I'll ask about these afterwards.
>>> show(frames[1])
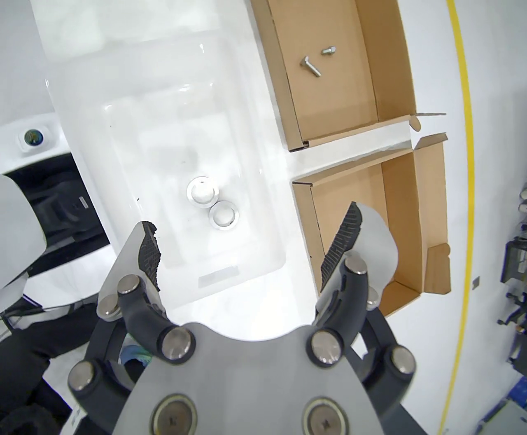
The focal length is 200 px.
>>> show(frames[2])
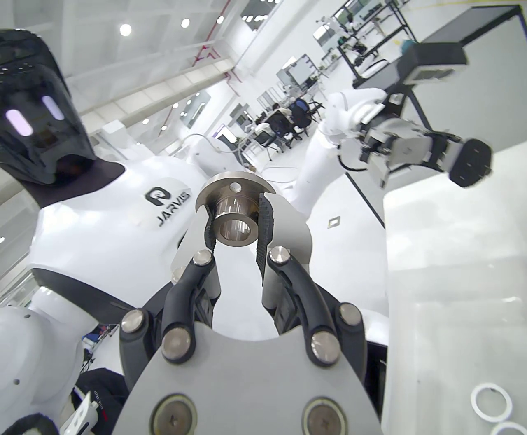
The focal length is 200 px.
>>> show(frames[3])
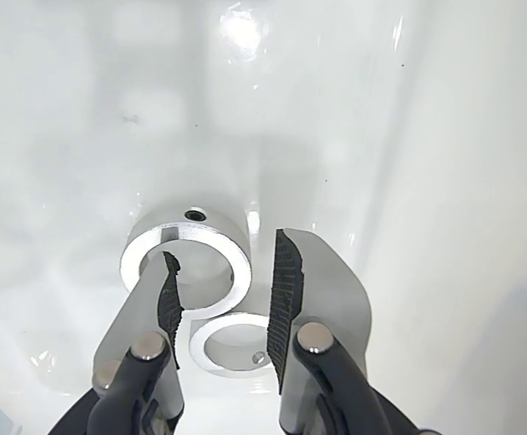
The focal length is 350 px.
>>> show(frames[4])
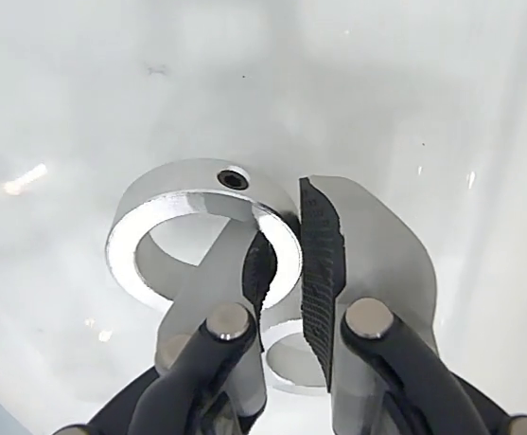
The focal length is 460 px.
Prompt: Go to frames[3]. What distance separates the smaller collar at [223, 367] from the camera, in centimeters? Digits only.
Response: 17

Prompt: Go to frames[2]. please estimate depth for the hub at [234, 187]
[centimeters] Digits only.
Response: 13

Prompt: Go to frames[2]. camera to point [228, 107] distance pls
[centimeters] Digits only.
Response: 591

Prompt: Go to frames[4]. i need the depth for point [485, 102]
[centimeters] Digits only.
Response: 11

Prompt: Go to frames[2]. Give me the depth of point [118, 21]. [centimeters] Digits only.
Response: 322

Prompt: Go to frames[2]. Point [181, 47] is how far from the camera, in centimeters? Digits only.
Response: 492

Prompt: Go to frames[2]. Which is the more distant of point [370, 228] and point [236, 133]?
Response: point [236, 133]

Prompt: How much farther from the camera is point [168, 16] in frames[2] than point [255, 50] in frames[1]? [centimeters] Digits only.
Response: 364

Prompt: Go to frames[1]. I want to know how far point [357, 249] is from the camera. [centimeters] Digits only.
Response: 8

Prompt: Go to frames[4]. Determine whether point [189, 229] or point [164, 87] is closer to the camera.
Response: point [164, 87]

